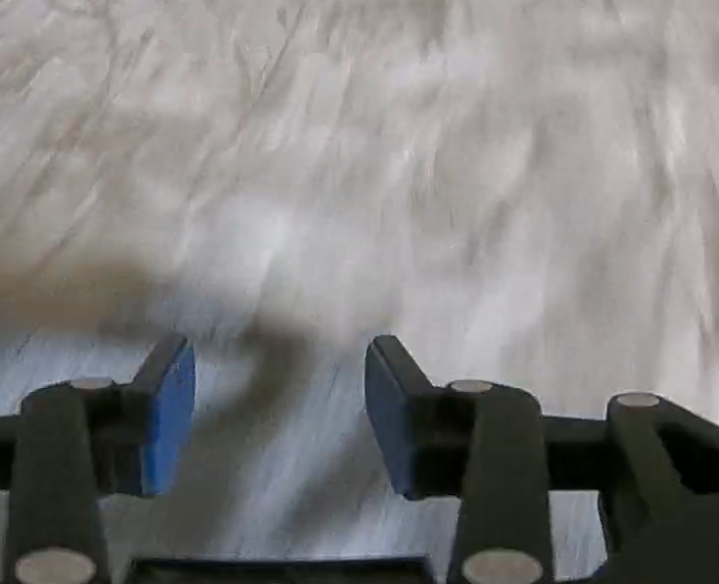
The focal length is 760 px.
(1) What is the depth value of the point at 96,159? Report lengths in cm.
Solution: 22.4 cm or so.
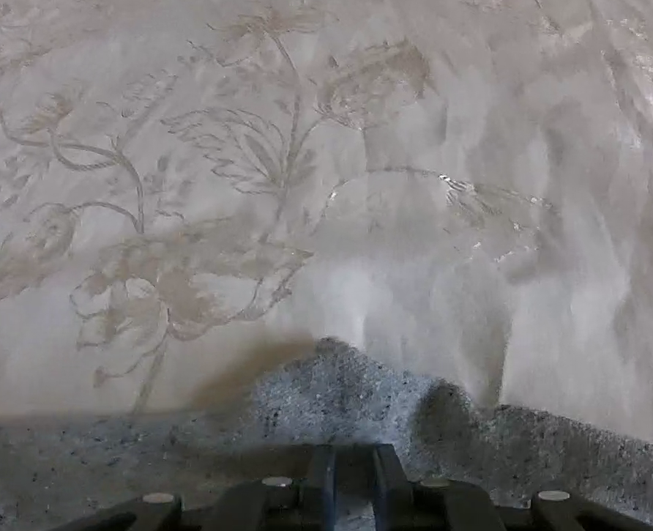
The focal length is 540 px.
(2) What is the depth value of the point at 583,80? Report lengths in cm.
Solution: 21.3 cm or so.
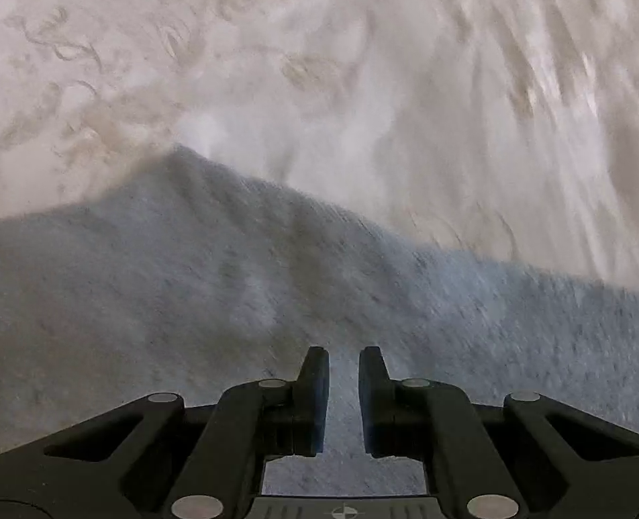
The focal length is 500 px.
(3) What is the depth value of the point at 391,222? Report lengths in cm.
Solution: 20.9 cm or so.
